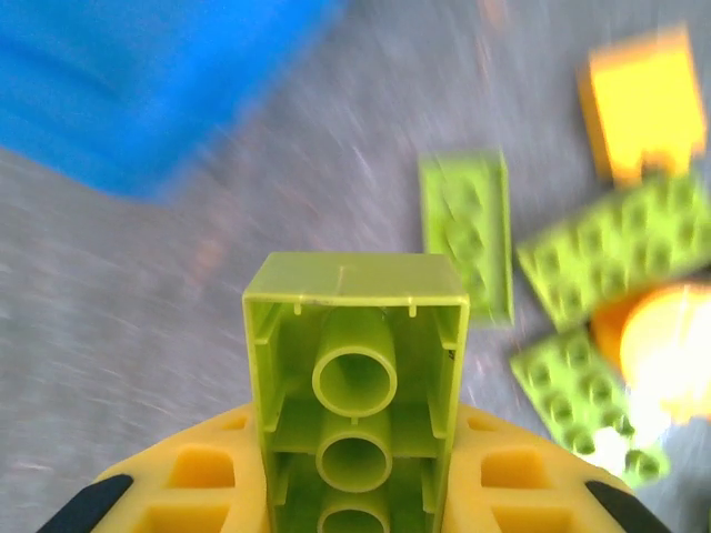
### Which is further into the scene, pixel (453, 291) or pixel (666, 92)?
pixel (666, 92)

### Please identify which of pixel (209, 44) and the olive-green brick at (357, 376) is nearest the camera.
the olive-green brick at (357, 376)

### At what distance from the camera does pixel (140, 388) appear (centimeters)?
about 21.7 centimetres

### From the camera, how far is pixel (398, 160) (centimeters)?
about 18.6 centimetres

### camera to pixel (228, 129) distance pls
Use centimeters.
about 20.0 centimetres

### Pixel (440, 88) is how far from the camera (centimeters)?
about 18.1 centimetres

